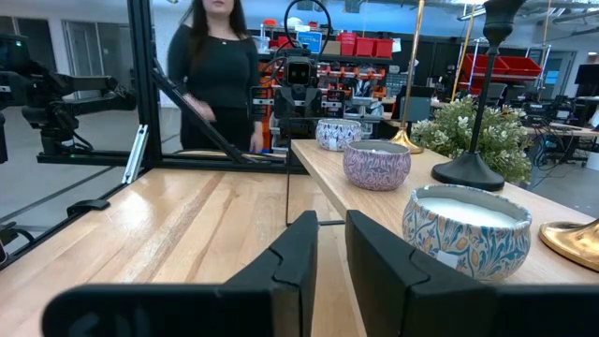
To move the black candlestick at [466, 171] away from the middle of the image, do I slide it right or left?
Right.

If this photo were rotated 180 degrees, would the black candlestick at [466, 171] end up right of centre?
No.

